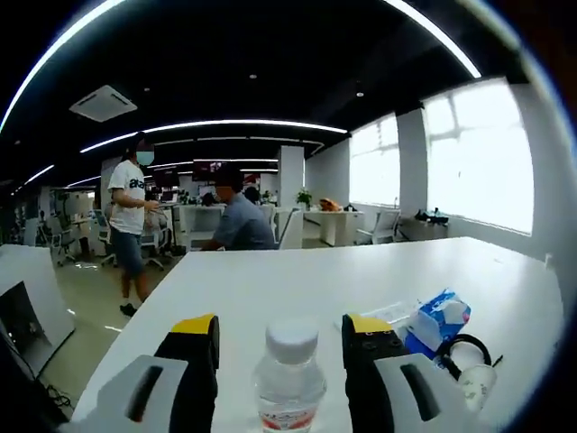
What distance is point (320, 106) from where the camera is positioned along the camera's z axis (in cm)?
314.6

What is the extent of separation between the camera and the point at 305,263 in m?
0.729

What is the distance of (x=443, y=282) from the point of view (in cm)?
47.6

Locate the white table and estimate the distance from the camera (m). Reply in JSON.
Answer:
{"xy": [270, 275], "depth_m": 0.617}

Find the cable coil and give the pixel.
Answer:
[462,348]

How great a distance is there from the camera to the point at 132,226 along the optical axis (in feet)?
3.715

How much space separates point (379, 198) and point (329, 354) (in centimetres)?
379.3

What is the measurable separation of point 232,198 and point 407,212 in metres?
2.718

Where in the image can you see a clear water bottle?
(288, 379)

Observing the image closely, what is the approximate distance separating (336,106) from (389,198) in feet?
6.690

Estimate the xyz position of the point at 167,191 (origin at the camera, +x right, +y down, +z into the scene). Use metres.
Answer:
(-2.113, -0.670, 2.910)

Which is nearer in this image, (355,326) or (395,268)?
(355,326)

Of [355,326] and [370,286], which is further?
[370,286]

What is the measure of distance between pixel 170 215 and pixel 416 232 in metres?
3.921

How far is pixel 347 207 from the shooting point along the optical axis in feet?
11.222

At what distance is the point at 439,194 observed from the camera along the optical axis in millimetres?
2002

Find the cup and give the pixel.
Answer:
[475,383]

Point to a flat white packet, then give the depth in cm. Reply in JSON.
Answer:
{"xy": [393, 312], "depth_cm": 37.2}

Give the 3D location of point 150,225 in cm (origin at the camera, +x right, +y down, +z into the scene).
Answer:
(-199.7, -6.0, 231.4)

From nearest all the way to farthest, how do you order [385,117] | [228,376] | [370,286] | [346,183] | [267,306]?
[228,376], [267,306], [370,286], [385,117], [346,183]

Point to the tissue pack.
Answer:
(439,320)

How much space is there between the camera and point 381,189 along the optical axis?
133.22 inches

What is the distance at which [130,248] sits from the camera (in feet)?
3.653
